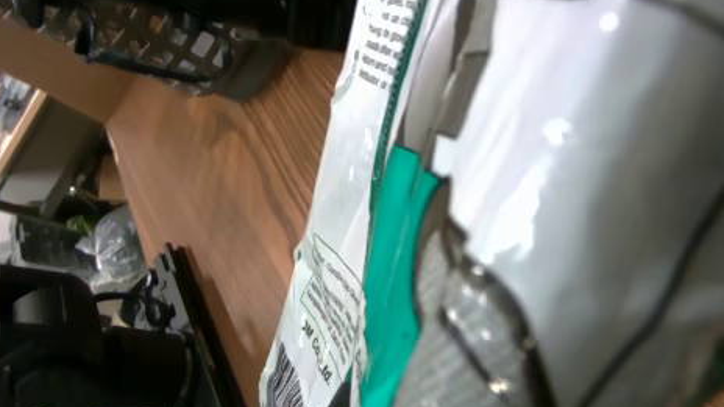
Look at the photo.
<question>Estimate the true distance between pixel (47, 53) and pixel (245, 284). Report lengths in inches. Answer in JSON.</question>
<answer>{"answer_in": 20.9}</answer>
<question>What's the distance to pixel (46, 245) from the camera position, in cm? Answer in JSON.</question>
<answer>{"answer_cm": 222.5}</answer>
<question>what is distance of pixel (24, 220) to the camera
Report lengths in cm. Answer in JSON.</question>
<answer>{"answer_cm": 220.3}</answer>
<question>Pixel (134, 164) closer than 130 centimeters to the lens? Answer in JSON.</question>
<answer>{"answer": true}</answer>
